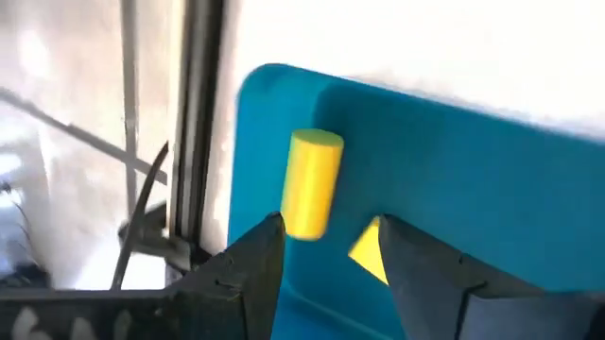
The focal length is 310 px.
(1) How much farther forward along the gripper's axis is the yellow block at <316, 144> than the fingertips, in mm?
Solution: 70 millimeters
